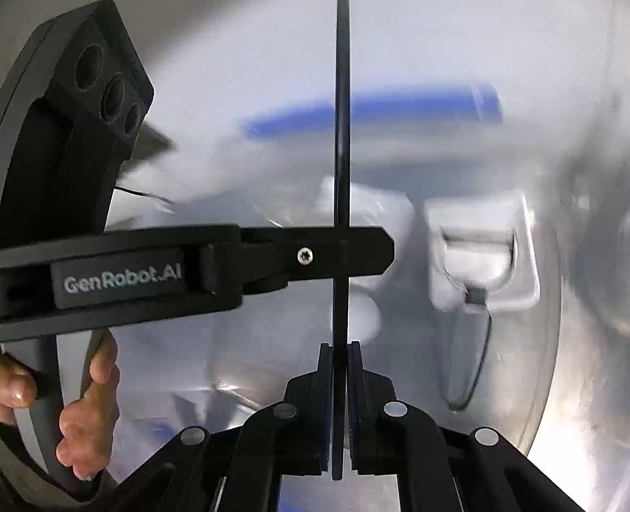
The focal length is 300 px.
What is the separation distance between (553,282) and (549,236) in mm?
45

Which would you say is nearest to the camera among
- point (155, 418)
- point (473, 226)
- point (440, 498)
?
point (440, 498)

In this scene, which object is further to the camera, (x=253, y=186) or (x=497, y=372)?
(x=253, y=186)

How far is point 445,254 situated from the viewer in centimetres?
24.1

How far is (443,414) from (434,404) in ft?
0.040

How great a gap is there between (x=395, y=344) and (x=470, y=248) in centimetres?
10.8

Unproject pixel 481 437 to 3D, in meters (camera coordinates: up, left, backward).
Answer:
(-0.047, -0.042, -0.057)

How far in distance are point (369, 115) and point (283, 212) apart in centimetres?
16.1

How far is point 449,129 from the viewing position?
29.0 cm

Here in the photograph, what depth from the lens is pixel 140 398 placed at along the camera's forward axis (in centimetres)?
36.2

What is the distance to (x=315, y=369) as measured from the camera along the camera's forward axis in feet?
0.874

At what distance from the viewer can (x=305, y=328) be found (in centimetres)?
28.9

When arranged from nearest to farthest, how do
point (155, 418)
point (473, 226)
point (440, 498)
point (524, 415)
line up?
1. point (440, 498)
2. point (524, 415)
3. point (473, 226)
4. point (155, 418)

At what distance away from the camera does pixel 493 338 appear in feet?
0.672

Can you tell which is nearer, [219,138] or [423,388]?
[423,388]

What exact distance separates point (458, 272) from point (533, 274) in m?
0.072

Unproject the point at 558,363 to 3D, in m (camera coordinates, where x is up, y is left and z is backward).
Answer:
(-0.086, -0.197, -0.168)

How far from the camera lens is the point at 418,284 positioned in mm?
253

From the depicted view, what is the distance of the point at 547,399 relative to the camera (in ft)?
0.526

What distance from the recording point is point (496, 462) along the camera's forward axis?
0.047 meters

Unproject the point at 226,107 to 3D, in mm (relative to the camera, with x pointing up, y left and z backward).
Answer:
(208, 126, -363)

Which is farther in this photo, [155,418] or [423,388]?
[155,418]

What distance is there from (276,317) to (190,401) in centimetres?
16.7
